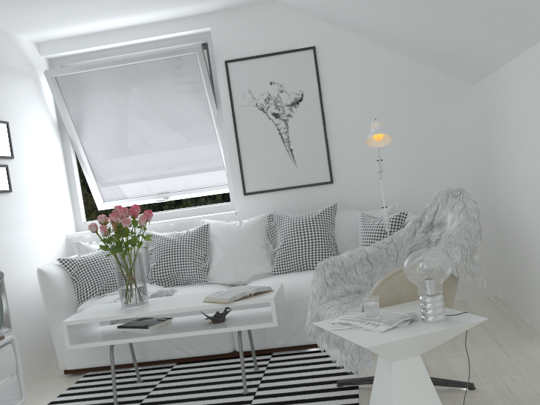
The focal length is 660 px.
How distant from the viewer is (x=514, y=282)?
4.45 m

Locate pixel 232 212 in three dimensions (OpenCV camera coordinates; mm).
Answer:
(-296, 78, 5261)

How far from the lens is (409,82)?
5088 millimetres

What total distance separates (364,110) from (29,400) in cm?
315

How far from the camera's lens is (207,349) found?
4288mm

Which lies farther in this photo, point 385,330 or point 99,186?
point 99,186

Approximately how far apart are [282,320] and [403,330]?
186 cm

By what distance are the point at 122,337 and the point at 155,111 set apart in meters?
2.36

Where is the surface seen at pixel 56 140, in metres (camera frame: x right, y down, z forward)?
(-1.77, -0.52, 5.51)

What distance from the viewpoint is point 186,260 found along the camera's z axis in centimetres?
481

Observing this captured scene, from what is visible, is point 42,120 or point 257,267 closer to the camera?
point 257,267

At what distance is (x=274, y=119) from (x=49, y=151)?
1.83 metres

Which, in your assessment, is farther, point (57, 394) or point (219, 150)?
point (219, 150)

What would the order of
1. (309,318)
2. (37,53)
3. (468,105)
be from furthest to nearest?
(37,53) → (468,105) → (309,318)

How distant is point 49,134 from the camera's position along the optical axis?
212 inches

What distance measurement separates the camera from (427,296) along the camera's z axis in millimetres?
2472

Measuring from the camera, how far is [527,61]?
352 cm

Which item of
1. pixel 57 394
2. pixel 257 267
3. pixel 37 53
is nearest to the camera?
pixel 57 394

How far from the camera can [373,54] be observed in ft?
16.8

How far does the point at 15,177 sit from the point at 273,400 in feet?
8.54

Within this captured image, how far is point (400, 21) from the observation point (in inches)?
160

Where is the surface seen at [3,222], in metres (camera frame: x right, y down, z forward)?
(-1.82, 0.14, 4.50)

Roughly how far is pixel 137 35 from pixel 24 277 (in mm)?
2094
